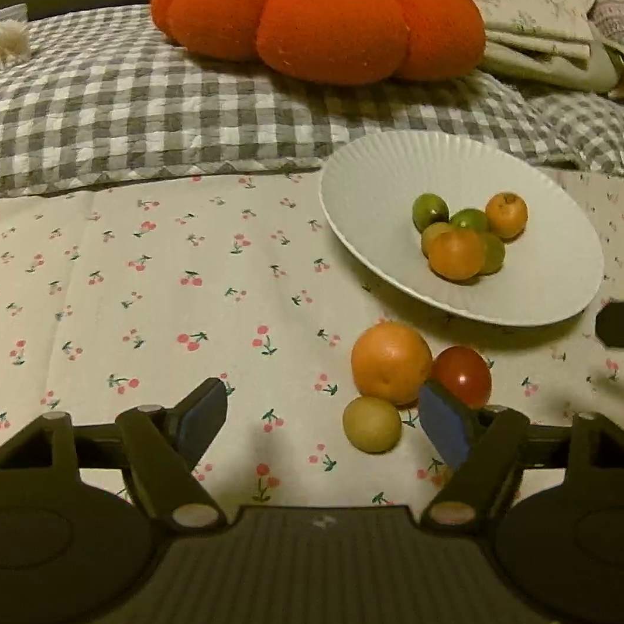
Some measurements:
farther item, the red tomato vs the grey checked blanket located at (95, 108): grey checked blanket
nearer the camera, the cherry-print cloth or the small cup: cherry-print cloth
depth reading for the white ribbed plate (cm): 33
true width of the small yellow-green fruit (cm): 3
